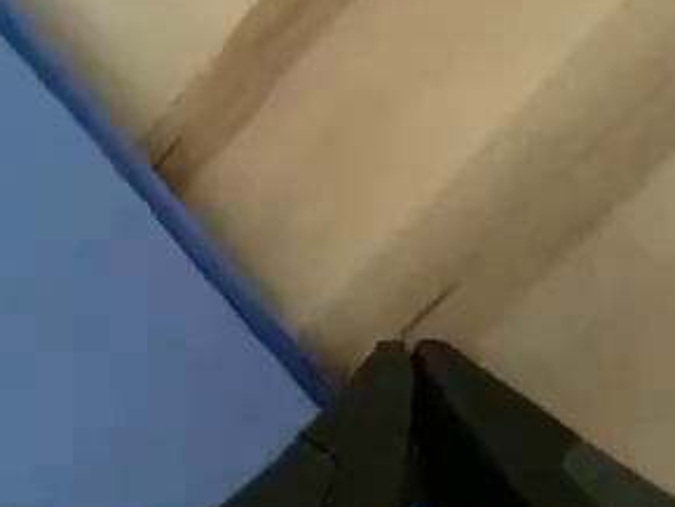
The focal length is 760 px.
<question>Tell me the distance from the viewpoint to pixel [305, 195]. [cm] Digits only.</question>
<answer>11.9</answer>
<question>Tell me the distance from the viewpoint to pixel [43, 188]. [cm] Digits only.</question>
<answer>13.8</answer>
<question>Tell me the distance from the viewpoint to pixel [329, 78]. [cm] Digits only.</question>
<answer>11.9</answer>
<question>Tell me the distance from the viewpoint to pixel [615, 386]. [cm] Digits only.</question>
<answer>10.4</answer>
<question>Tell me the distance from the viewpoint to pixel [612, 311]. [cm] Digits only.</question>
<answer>10.4</answer>
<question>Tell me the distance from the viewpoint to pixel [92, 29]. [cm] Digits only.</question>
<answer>13.4</answer>
